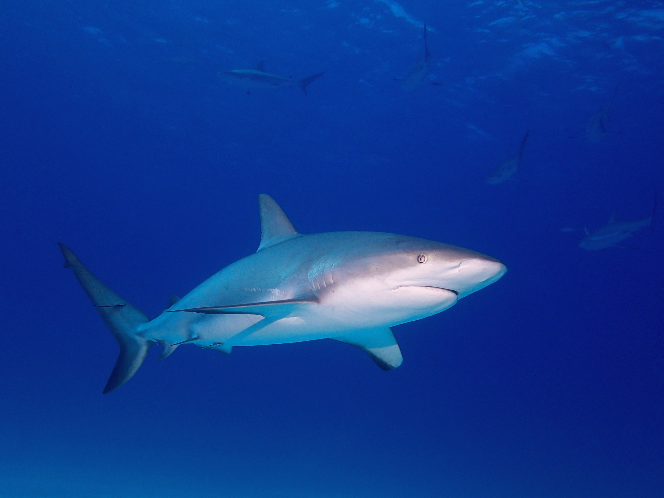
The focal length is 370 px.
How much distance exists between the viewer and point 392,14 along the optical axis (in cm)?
1638

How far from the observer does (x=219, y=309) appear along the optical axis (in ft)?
7.83

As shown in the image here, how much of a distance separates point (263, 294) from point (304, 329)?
1.37 feet

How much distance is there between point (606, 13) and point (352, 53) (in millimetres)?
10663

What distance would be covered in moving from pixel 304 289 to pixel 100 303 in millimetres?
2370

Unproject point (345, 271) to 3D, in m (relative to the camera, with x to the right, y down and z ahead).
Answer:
(0.09, 0.15, 2.46)

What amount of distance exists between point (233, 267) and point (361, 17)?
56.7ft

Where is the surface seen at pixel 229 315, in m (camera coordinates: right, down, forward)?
(-0.86, 0.56, 3.14)

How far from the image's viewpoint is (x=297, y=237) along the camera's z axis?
11.3ft

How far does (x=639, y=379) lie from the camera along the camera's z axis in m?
37.5

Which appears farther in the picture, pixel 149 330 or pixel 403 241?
pixel 149 330

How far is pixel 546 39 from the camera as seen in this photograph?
1633cm

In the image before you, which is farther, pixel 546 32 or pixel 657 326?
pixel 657 326

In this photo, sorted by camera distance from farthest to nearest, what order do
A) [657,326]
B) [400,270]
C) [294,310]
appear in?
[657,326] → [294,310] → [400,270]

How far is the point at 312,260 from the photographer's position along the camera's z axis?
9.08ft

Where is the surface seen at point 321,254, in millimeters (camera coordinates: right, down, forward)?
(-78, 44, 2760)

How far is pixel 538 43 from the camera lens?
16.6 metres

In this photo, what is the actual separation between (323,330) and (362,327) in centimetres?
34

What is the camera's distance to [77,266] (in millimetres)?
3496

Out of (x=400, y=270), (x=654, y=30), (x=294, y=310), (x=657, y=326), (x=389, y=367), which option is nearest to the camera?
(x=400, y=270)

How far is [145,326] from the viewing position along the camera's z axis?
3.81 meters

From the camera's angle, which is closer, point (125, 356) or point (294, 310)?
point (294, 310)

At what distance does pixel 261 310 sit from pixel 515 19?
18.3m
